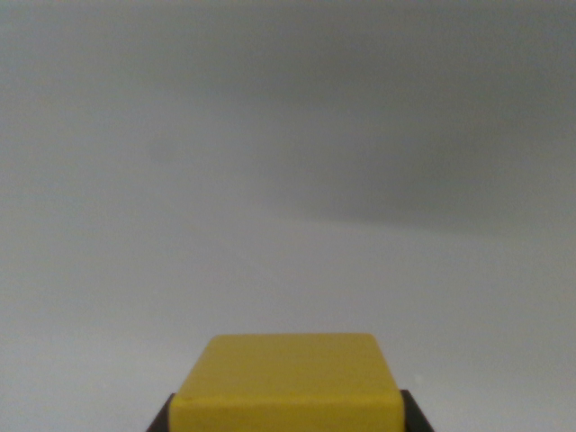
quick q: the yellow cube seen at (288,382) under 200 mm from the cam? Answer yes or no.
Yes
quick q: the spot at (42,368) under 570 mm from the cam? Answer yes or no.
Yes
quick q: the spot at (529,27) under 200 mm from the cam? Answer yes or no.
No
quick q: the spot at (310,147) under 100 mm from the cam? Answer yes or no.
No
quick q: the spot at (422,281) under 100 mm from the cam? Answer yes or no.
No
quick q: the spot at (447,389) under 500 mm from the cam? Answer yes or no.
Yes
